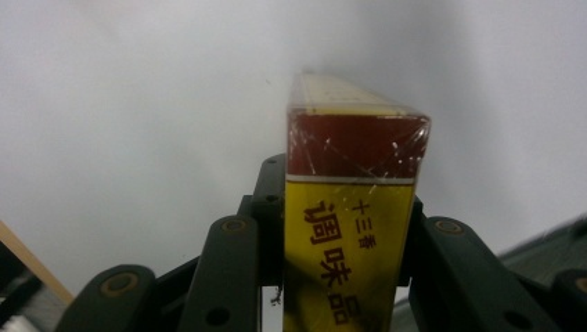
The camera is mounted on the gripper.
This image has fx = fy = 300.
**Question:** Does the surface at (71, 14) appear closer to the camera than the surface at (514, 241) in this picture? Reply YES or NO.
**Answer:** YES.

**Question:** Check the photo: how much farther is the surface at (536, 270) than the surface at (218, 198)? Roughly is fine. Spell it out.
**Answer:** Thirty-four millimetres.

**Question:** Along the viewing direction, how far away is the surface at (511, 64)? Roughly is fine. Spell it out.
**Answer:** One hundred eighty-three millimetres.

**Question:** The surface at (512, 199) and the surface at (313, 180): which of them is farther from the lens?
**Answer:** The surface at (512, 199).

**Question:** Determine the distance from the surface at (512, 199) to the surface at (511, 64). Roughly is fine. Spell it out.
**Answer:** Ninety-six millimetres.

